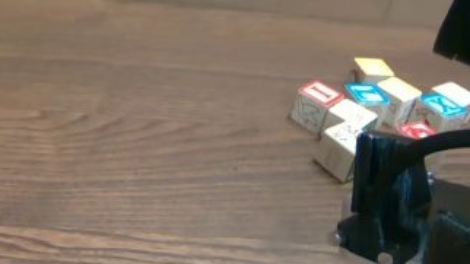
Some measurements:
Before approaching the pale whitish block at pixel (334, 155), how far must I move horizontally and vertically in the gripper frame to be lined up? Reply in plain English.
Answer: The sideways and vertical offset from the gripper's axis to the pale whitish block at pixel (334, 155) is 125 mm right and 145 mm down.
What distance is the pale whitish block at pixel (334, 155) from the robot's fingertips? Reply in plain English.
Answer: The fingertips are 293 mm from the pale whitish block at pixel (334, 155).
